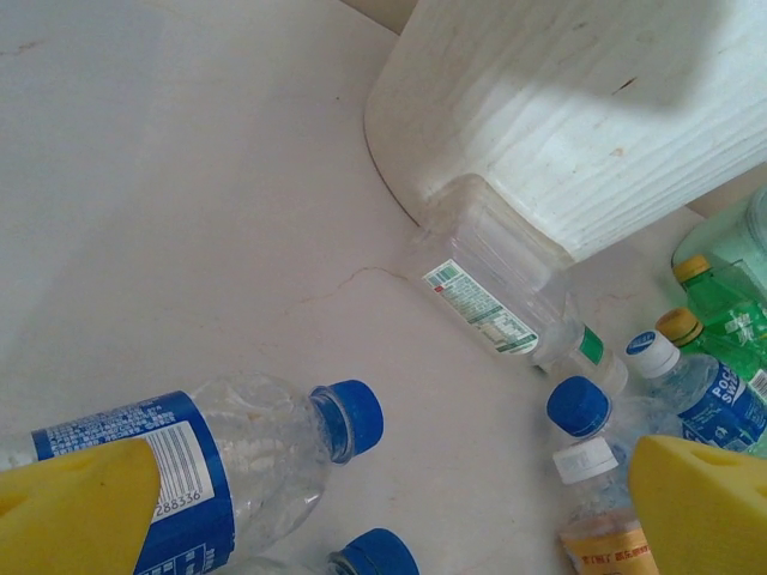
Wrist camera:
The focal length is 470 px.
<question>If you covered the left half of this photo with your hand, would most of the blue cap at (579, 406) still be visible?</question>
<answer>Yes</answer>
<question>Which way do you tap the blue cap at (579, 406), left or right in this view, to close the gap between it and the blue-capped bottle at (246, 446)?</question>
<answer>Left</answer>
<question>Sorting items by how far they are from the camera, farthest first, does the blue cap at (579, 406) come after the blue-capped bottle at (246, 446)?</question>
<answer>No</answer>
<question>In the camera's view, shifting the gripper which way, left or right, would widen the sideways gap to the blue-capped bottle at (246, 446)?</question>
<answer>Right</answer>
